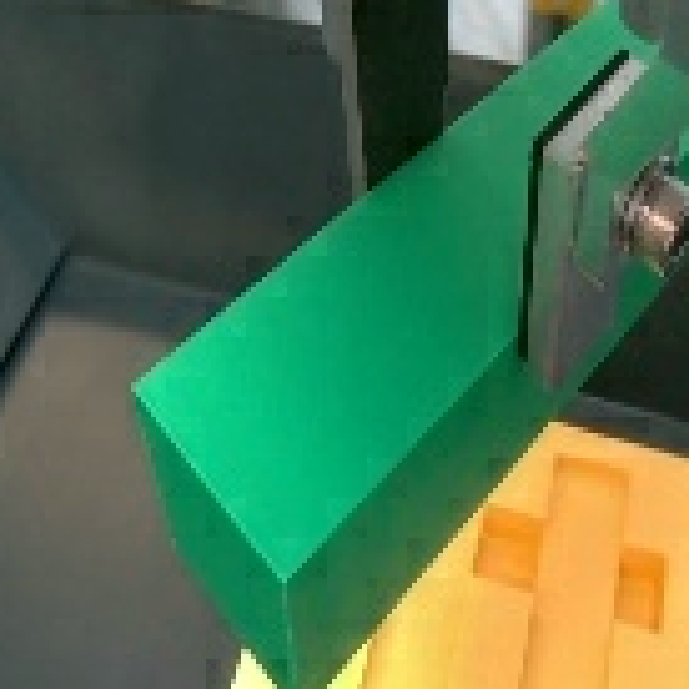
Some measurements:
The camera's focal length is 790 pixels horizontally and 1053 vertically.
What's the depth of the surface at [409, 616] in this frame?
15.2in.
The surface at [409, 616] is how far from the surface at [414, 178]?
10.5in.
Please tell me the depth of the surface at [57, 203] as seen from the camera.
22.3in.
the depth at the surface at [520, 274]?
5.3in.
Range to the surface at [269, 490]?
4.5in.
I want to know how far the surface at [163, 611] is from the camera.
17.7in.
